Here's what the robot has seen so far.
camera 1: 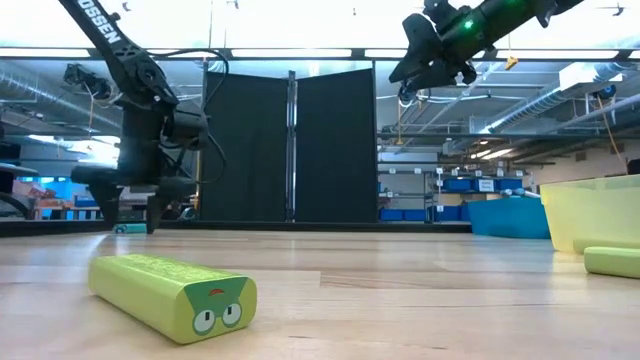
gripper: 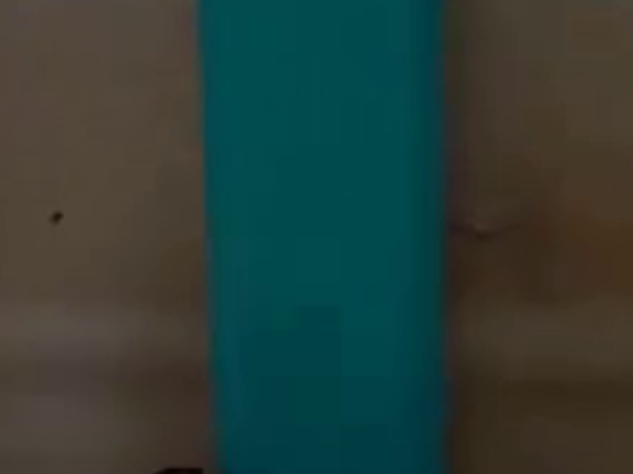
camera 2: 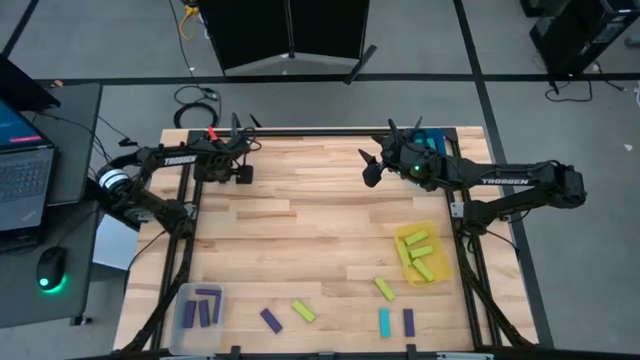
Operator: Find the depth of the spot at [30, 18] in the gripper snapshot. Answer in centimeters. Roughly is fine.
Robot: Approximately 11 cm.
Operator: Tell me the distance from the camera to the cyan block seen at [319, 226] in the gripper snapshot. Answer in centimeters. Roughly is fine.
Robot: Its depth is about 9 cm.
